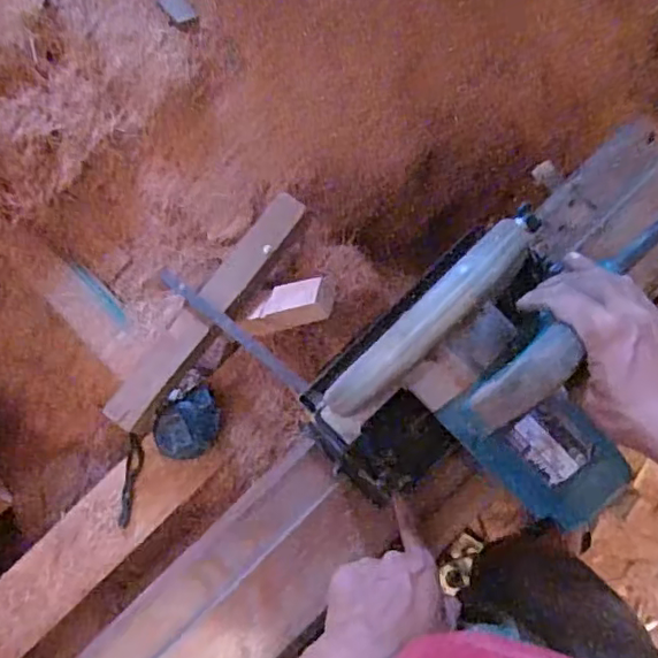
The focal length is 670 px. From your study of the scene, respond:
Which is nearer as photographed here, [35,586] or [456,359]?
[456,359]

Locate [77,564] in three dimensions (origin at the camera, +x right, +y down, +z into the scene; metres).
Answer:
(-0.262, 0.245, 0.698)

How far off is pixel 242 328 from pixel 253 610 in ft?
0.849

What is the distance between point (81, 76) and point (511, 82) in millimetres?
510

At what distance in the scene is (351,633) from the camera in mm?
462

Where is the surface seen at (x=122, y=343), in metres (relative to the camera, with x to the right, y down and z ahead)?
(-0.227, 0.016, 0.735)

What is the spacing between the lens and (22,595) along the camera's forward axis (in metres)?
0.694

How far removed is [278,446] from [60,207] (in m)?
0.341

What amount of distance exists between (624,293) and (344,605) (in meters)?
0.299

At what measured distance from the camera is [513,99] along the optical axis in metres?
0.846

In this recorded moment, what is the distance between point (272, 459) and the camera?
692mm

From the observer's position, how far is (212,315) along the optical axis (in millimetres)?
649

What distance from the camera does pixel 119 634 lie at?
0.625 meters

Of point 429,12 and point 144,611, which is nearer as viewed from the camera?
point 144,611

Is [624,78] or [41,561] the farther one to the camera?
[624,78]

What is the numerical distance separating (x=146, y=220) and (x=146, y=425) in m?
0.226

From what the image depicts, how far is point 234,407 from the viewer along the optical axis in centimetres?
69.8

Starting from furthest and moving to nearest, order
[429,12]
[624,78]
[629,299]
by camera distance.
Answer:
[624,78] → [429,12] → [629,299]

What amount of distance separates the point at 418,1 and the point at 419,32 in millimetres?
35

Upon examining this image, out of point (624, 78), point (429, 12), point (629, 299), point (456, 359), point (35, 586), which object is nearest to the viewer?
point (629, 299)

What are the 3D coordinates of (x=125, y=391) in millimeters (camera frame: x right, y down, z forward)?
(-199, 61, 657)

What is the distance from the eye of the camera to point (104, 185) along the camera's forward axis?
2.356ft

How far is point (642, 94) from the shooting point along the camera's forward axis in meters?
1.100
